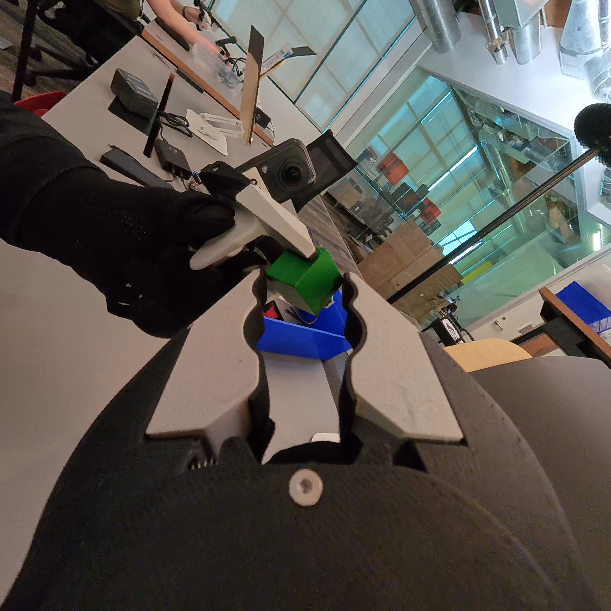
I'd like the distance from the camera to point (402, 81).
4.23 meters.
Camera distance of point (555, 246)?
3.92 meters.
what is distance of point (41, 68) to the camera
1.66 meters.
